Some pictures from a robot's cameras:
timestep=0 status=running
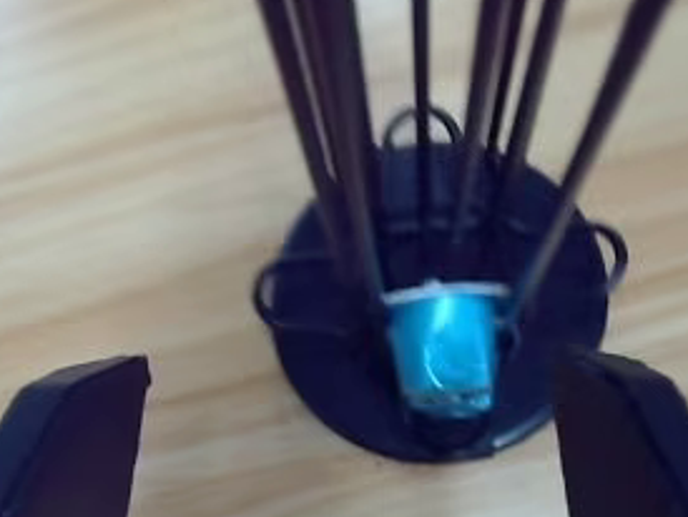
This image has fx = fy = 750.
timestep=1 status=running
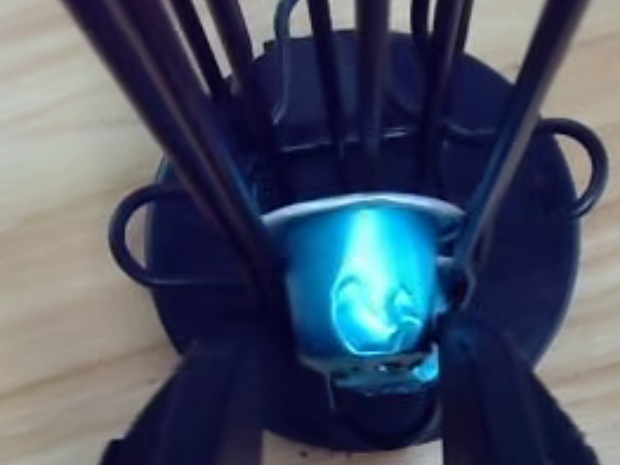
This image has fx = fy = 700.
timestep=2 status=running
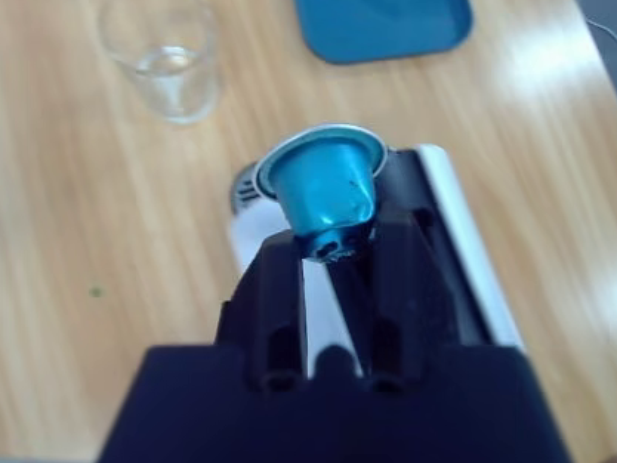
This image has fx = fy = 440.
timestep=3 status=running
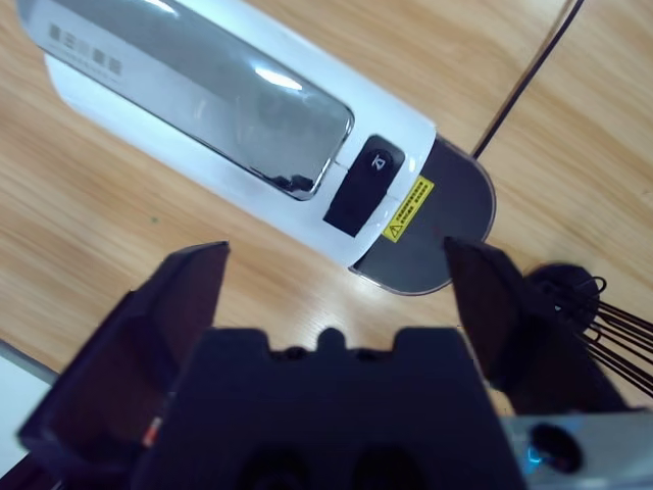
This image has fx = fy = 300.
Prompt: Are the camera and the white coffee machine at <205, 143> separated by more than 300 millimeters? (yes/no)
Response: No.

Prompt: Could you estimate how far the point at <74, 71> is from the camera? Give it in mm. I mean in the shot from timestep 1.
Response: 211

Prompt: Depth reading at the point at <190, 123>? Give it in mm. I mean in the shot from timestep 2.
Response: 378

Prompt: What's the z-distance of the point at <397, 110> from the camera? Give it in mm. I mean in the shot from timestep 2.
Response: 404

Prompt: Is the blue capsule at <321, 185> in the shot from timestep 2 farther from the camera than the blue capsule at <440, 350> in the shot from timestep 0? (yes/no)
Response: No.

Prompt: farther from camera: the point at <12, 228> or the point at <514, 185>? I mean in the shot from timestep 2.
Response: point at <514, 185>

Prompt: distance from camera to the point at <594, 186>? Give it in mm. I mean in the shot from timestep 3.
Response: 356

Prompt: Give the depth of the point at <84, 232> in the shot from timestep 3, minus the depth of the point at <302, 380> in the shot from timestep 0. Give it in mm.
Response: 137

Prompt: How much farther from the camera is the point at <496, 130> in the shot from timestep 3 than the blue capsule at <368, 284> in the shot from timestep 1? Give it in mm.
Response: 240

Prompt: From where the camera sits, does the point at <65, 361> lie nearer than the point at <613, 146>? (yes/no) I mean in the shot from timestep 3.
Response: No.

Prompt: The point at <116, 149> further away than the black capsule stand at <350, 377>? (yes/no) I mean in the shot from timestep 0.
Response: Yes.

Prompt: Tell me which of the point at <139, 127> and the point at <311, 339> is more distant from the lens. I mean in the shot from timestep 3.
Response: point at <311, 339>

